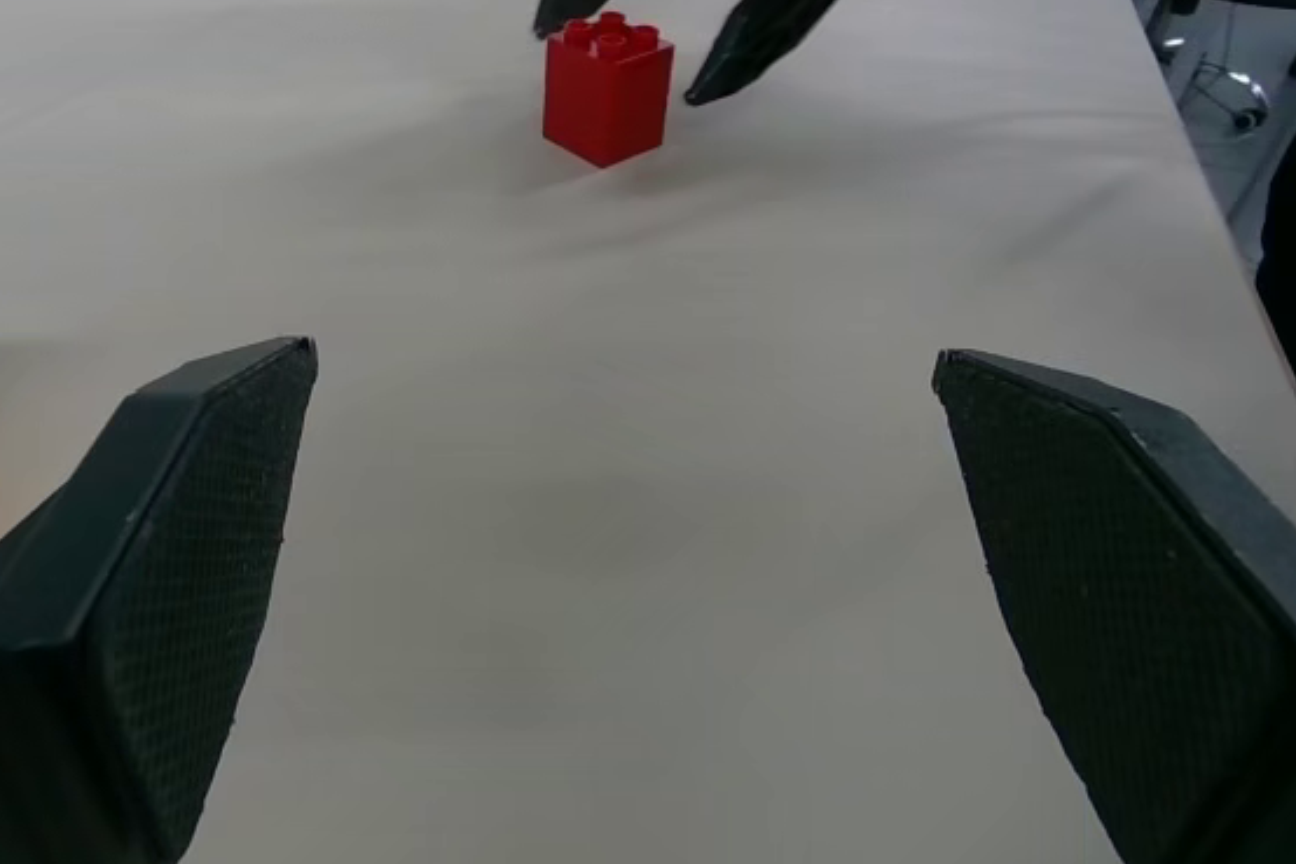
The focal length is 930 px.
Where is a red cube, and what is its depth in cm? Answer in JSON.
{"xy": [607, 66], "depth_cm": 29.5}
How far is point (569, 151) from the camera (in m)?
0.324
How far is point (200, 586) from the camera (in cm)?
7.0
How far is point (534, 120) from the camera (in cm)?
34.1
